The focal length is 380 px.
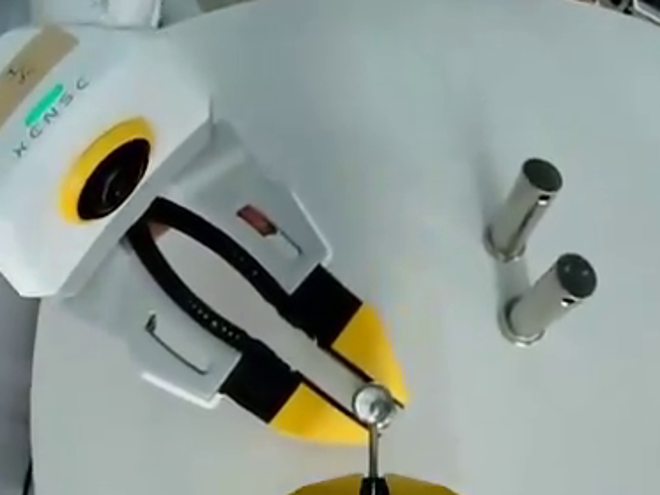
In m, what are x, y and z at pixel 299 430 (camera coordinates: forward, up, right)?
(0.121, -0.064, -0.011)

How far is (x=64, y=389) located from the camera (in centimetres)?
19.1

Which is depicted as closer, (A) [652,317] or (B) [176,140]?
(B) [176,140]

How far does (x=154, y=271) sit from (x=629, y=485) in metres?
0.249

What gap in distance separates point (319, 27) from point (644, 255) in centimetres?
34.3

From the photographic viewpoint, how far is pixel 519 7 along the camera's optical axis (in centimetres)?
33.9

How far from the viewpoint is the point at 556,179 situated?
5.55 inches

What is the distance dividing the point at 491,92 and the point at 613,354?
211 millimetres

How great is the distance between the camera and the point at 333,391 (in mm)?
173

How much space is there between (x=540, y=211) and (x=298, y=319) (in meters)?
0.118

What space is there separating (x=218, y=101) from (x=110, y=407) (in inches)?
9.62

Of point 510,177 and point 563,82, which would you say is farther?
point 563,82

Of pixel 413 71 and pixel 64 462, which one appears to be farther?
pixel 413 71

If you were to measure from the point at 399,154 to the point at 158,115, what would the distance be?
0.622ft

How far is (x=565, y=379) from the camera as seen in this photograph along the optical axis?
15.9cm

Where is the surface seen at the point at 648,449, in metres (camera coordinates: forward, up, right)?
(0.130, -0.105, 0.179)

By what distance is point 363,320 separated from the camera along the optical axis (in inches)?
5.23

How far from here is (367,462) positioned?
6.10 inches

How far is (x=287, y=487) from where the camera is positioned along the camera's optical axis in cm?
15.3

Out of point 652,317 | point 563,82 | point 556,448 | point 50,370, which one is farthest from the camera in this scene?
point 563,82

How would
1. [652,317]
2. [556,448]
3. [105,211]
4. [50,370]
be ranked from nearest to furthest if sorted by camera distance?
[105,211]
[556,448]
[652,317]
[50,370]

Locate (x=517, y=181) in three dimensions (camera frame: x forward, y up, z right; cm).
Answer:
(15.4, 3.3, 8.3)

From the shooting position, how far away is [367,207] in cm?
22.0
